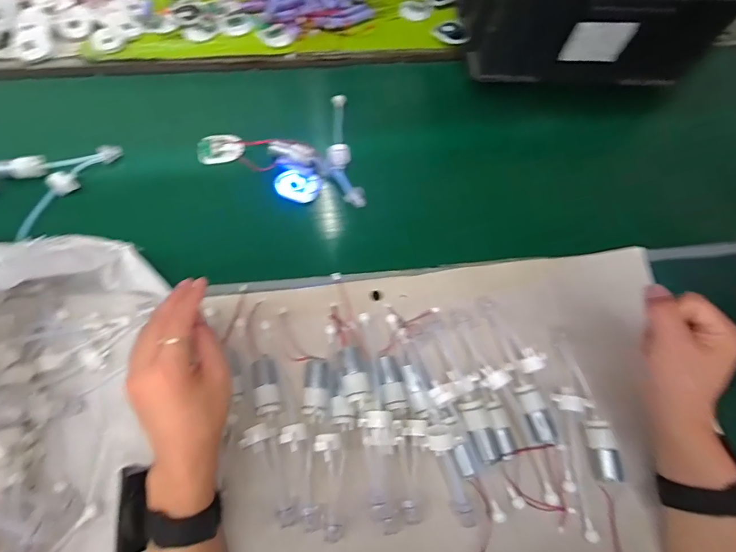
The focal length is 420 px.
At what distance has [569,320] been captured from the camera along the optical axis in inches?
21.83

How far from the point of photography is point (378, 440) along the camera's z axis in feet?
1.367

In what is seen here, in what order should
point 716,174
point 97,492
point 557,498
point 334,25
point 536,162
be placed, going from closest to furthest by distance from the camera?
point 97,492
point 557,498
point 334,25
point 716,174
point 536,162

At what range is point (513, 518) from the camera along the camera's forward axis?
1.425 feet

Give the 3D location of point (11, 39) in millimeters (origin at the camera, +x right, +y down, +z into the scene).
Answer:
(-580, -385, 623)

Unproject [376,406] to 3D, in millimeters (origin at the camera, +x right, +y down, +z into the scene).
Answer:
(6, 130, 425)

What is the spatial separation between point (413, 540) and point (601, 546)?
179 mm

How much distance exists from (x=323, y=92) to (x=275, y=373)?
67.9 centimetres

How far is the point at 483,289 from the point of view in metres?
0.547

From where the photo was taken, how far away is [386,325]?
497 mm

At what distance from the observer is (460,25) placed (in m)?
0.755

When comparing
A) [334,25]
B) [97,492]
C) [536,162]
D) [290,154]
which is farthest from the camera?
[536,162]

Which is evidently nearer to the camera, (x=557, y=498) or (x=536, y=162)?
(x=557, y=498)

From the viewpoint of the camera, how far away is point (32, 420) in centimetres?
39.9

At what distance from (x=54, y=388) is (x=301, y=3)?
720mm

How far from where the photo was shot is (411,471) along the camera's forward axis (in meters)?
0.439

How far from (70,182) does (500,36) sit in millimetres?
654

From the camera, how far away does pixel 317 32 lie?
0.709m

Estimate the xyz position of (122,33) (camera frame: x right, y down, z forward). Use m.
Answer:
(-0.414, -0.409, 0.667)

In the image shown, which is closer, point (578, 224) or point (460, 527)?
point (460, 527)

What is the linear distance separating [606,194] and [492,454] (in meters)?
0.929

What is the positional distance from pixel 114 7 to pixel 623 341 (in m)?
0.934

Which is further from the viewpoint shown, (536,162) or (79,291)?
(536,162)
